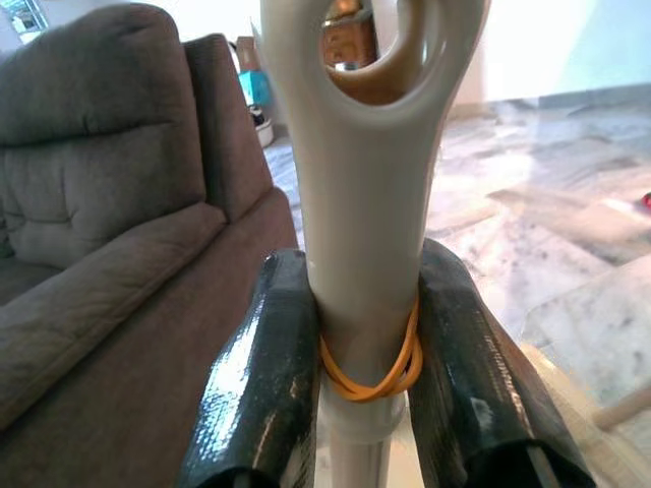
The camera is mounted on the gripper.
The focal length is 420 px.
[request] Quick check: how far is the spot at (381, 418) from the spot at (124, 106) (meters)? Tell me briefly.
[reply] Estimated: 0.865 m.
[request] I'd like to know how much farther the spot at (381, 418) is than the spot at (379, 271) from where the camera is. Measure in meters. Tell me briefly.
[reply] The spot at (381, 418) is 0.023 m farther back.
[request] I want to know how far the spot at (542, 298) is from the camera. Measure in meters. Tell me briefly.
[reply] It's 1.121 m away.
[request] How far off is the spot at (194, 300) from the spot at (379, 271) (meters)? Tell me briefly.
[reply] About 0.808 m.
[request] The spot at (163, 223) is how far from the camera (meters)? Tell me briefly.
[reply] About 0.817 m from the camera.
[request] What's the camera depth reading for the spot at (124, 106) (meters)? Tell me briefly.
[reply] 0.793 m, roughly.
